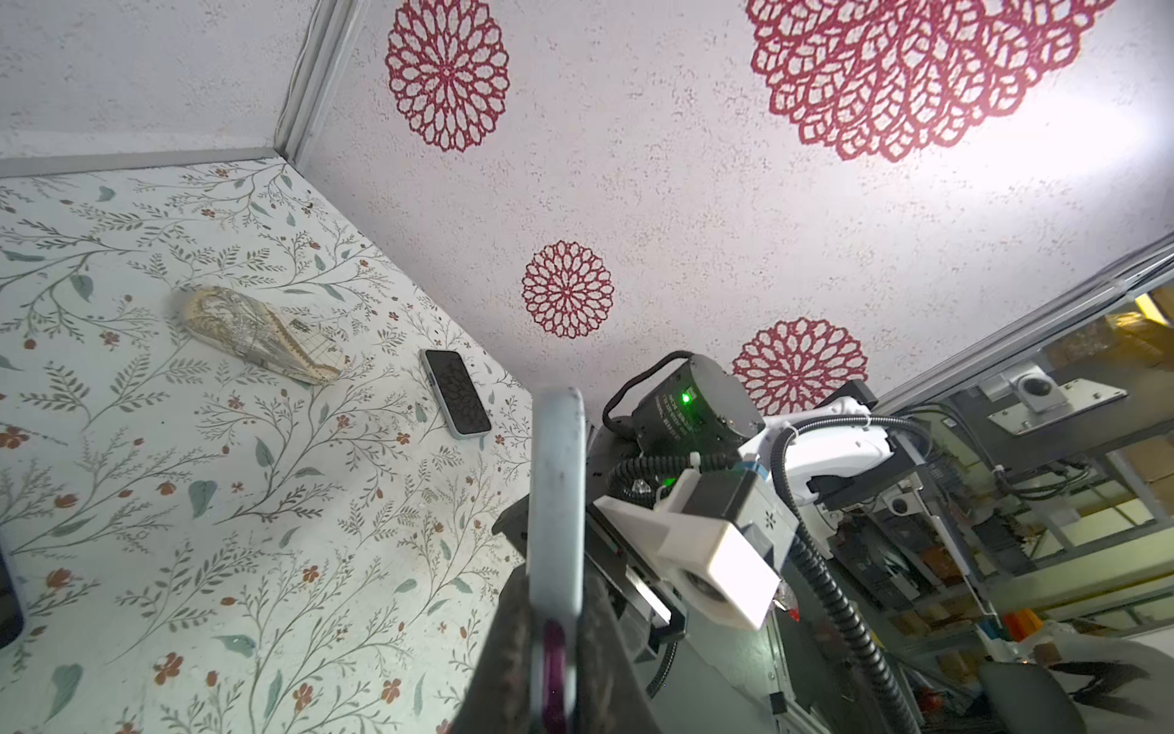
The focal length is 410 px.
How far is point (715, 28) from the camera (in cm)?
53.5
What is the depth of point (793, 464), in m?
0.35
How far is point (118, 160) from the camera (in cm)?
49.5
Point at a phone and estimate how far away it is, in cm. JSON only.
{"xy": [450, 380], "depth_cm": 62.4}
